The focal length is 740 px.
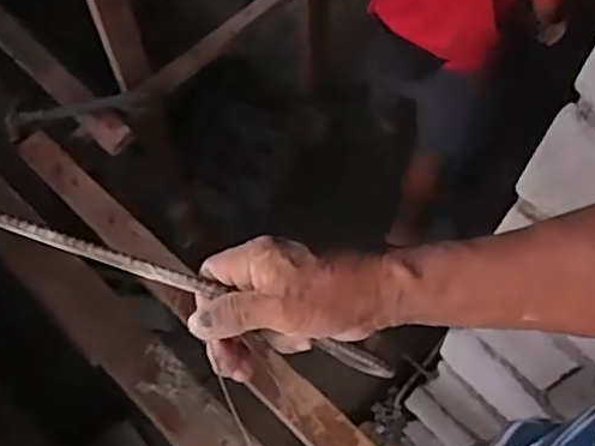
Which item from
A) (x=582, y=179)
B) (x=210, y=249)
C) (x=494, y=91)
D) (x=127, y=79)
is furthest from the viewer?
(x=210, y=249)

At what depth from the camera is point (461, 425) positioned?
5.845 feet

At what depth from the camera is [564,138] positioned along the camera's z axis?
87.1 cm

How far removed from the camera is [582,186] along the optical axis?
92.6 centimetres

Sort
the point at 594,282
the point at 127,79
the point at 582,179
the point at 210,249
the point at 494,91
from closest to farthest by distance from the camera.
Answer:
1. the point at 594,282
2. the point at 582,179
3. the point at 127,79
4. the point at 494,91
5. the point at 210,249

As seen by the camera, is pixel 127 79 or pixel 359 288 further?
pixel 127 79

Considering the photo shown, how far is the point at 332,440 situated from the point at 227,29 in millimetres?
1151

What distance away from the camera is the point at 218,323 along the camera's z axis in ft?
1.558

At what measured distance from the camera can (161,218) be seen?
2503mm

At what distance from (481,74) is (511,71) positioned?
8.7cm

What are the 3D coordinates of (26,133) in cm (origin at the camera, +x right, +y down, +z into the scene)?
(-64.3, -21.2, 176.2)

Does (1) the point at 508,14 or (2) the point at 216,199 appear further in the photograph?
(2) the point at 216,199

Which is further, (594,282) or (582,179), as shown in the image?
(582,179)

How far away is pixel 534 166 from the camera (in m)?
0.940

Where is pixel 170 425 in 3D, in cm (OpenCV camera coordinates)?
(-23.8, 38.0, 138.8)

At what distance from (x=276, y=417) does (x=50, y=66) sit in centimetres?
108.1

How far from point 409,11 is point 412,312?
1.735 m

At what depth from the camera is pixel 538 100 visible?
2.236 m

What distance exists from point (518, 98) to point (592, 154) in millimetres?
1424

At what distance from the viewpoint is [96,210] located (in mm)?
1635

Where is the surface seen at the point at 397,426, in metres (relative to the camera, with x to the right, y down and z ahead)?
(0.290, 0.590, 2.150)

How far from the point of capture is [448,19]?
202.9cm

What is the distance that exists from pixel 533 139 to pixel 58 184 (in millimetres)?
1496
